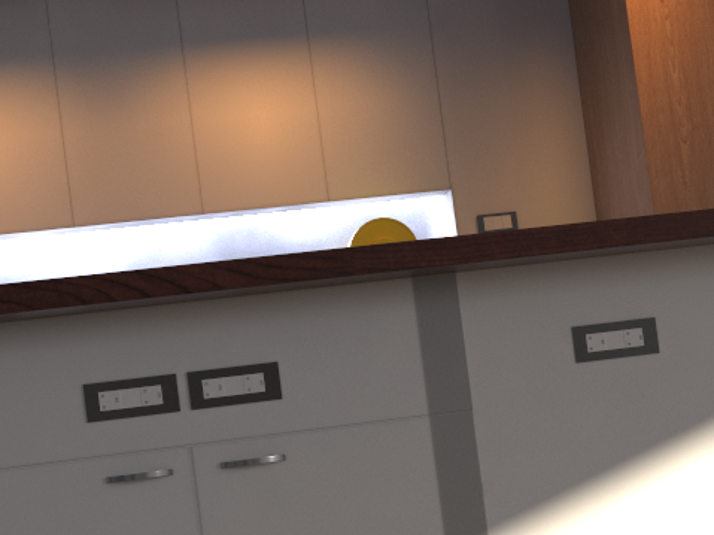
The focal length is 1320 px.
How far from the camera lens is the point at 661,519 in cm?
242

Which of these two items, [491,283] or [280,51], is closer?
[491,283]

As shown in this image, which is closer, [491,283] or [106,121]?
[491,283]

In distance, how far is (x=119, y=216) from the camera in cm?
500

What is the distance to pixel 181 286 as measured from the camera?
7.28 feet

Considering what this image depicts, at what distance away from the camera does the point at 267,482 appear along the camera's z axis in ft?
7.59

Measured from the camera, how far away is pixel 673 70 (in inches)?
191

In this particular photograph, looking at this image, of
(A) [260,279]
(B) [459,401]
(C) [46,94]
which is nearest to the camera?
(A) [260,279]

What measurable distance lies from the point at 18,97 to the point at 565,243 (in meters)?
3.17

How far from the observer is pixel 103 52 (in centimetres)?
508

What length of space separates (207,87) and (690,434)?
3087 mm

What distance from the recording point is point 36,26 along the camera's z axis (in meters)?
5.05

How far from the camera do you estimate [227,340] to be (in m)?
2.34

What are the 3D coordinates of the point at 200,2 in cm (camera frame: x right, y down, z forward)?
(-60, -100, 517)

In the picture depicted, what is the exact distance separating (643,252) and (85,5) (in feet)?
10.4

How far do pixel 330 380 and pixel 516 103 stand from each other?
315 cm

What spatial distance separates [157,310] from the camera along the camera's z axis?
2326 mm

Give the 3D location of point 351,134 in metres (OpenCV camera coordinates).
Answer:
(-0.03, -0.51, 5.19)

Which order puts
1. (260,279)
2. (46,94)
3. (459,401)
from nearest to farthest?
(260,279)
(459,401)
(46,94)

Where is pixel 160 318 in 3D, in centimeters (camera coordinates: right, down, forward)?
(-35, 9, 232)

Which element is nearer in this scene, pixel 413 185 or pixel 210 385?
pixel 210 385

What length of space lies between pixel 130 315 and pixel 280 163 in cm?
285

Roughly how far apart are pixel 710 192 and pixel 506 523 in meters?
2.72
